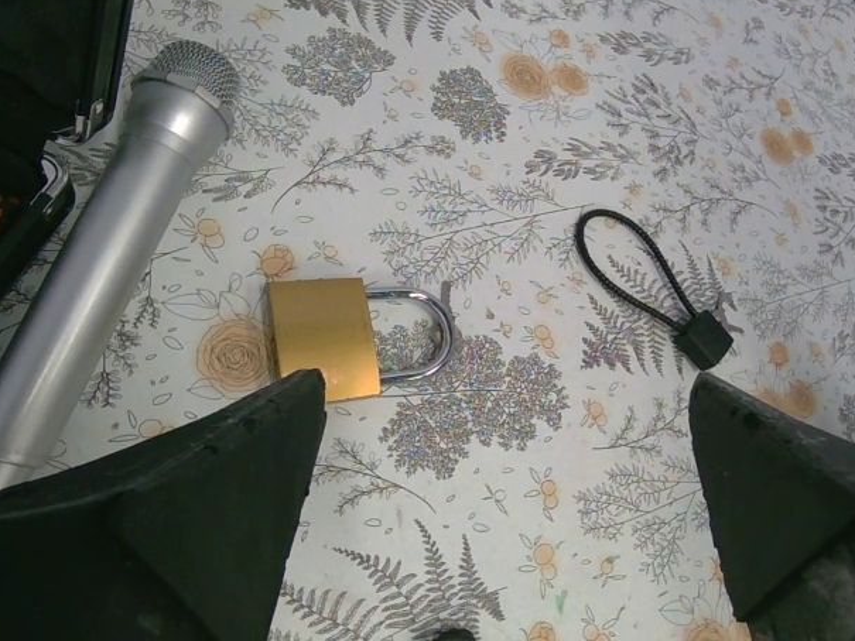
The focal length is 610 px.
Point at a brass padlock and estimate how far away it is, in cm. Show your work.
Pixel: (318, 308)
Opposite edges: (275, 342), (454, 335)
Span in the image = sqrt((454 - 275)^2 + (342 - 335)^2) = 179 px
Actual span ≈ 9.9 cm
Distance = focal length * actual span / span in the image = 610 * 9.9 / 179 = 33.7 cm
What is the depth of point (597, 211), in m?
0.44
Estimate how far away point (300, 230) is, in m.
0.34
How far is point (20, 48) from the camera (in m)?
0.25
